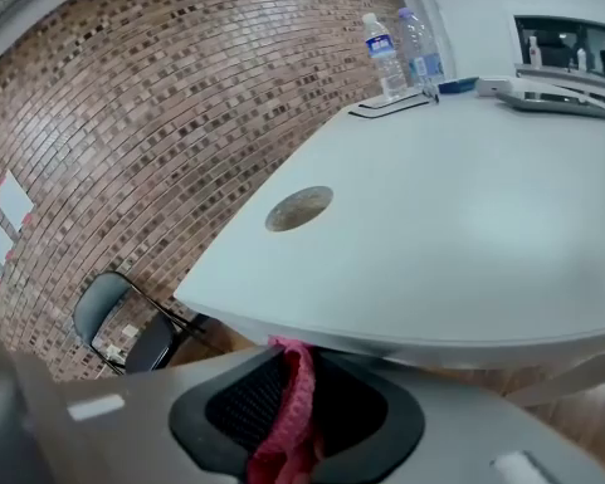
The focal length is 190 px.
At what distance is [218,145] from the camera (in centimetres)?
104.4

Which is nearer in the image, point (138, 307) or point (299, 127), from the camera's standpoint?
point (138, 307)

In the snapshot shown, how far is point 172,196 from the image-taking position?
0.98 meters

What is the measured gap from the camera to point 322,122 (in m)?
1.40

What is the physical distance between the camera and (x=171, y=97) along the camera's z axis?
2.632 ft

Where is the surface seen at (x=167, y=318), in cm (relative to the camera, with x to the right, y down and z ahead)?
(-70.6, 39.3, 82.2)

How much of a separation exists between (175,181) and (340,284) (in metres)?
1.21

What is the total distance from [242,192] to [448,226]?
1266 millimetres

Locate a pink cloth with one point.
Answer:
(288, 421)

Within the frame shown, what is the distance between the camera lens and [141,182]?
33.58 inches

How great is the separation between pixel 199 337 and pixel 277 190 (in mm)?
1041

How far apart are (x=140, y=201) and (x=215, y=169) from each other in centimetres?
48.4

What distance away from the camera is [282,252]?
124 millimetres

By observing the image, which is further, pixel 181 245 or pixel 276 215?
pixel 181 245

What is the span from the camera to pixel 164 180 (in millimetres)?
924

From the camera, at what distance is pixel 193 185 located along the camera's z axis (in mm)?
1029

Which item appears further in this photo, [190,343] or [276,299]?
[190,343]

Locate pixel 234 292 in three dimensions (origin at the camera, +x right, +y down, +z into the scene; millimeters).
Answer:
(-45, 33, 119)
